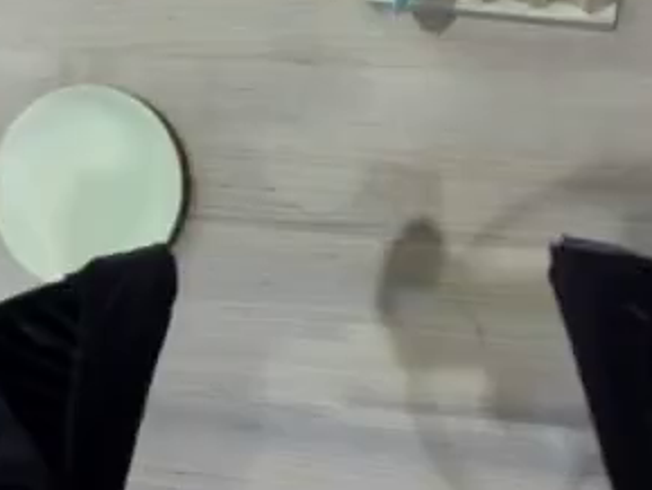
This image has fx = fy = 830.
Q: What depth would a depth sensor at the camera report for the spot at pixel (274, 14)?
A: About 44.8 cm
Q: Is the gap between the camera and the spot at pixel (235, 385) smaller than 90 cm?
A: Yep
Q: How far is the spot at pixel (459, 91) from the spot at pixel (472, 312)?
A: About 11.6 cm
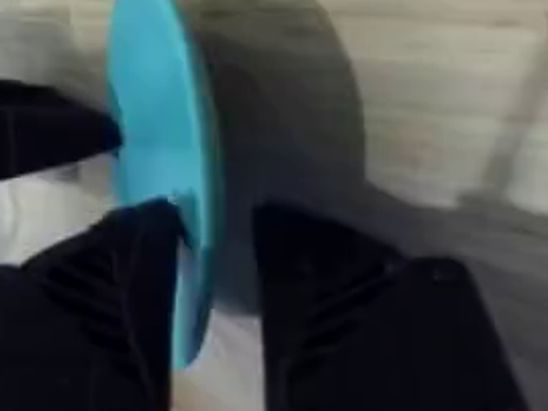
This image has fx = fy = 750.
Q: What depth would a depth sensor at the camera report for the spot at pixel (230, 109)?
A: About 23.0 cm
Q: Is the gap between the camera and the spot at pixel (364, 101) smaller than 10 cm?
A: Nope
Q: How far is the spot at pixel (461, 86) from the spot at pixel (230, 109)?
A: About 7.6 cm
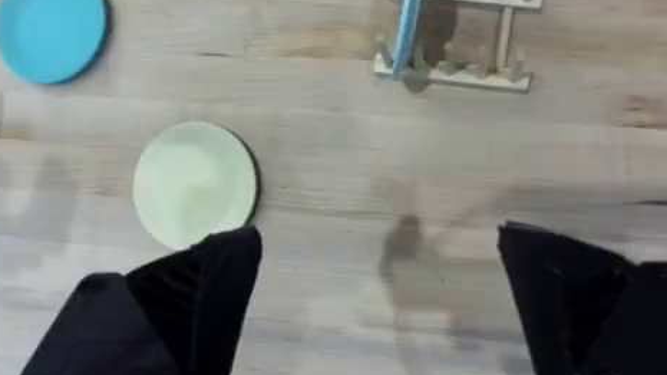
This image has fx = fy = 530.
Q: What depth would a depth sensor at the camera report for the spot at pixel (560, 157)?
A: About 41.0 cm
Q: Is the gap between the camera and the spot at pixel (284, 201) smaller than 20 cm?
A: Nope
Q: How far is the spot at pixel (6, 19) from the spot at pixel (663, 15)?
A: About 58.8 cm
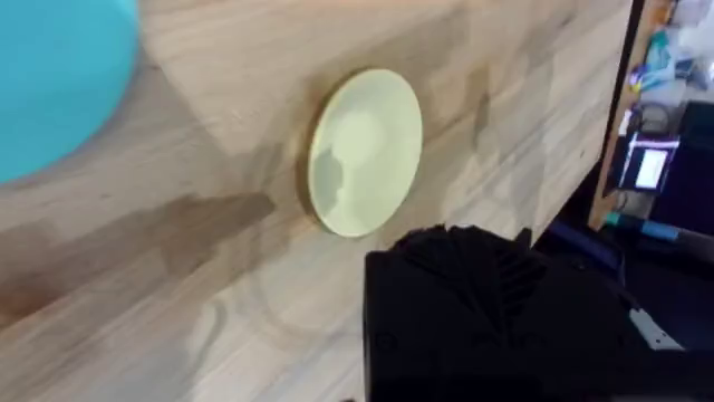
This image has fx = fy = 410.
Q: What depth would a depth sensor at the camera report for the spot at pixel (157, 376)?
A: About 20.9 cm
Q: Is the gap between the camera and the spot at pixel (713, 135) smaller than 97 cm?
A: Nope
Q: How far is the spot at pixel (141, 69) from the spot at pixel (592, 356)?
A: About 18.5 cm
